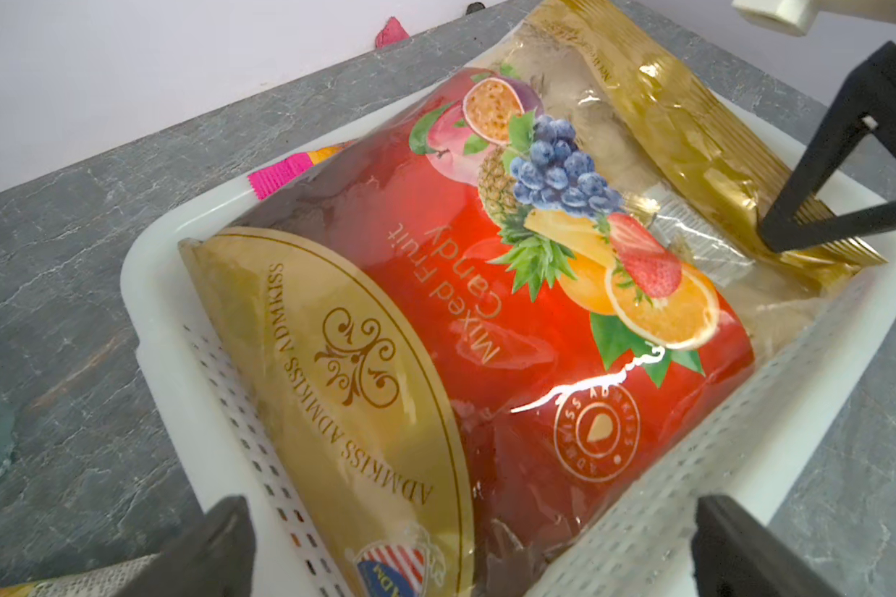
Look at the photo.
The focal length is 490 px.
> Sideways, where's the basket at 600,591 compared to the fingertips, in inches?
right 2 inches
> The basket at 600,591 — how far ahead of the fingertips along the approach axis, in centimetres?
5 centimetres
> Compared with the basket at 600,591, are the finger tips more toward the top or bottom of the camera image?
top
